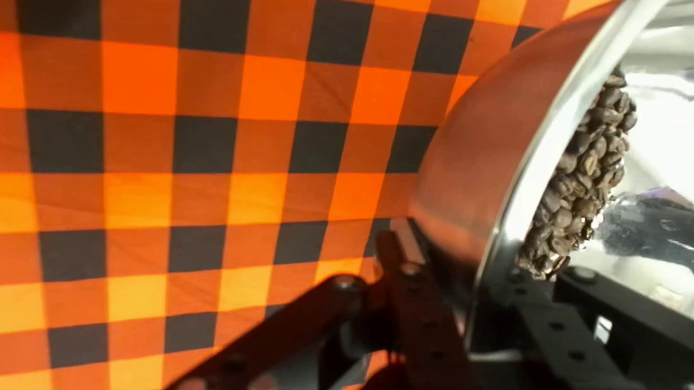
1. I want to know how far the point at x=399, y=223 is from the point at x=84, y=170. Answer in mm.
215 mm
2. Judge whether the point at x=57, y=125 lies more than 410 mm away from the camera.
no
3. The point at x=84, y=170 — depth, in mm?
278 mm
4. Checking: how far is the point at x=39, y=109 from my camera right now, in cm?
25.4 cm
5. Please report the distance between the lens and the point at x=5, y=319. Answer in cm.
30.4 cm
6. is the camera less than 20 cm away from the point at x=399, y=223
yes
